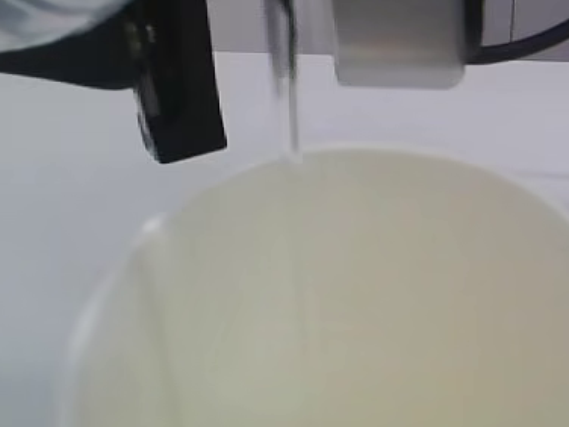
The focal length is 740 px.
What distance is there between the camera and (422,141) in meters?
0.454

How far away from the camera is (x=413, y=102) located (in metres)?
0.506

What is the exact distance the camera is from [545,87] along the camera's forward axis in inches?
20.35

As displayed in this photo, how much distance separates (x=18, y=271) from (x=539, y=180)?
10.66 inches

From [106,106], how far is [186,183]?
0.451 feet

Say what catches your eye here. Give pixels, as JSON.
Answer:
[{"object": "water", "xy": [283, 71]}]

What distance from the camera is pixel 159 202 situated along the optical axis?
410mm

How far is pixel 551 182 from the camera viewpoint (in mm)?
399

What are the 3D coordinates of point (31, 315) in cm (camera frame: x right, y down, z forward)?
(-10.8, 4.4, 33.4)

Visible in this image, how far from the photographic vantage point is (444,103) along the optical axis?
503 mm

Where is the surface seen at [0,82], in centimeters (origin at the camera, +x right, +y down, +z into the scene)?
(-21.2, -9.8, 58.4)

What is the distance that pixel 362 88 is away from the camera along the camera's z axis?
533 mm

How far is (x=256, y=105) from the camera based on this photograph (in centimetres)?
51.7
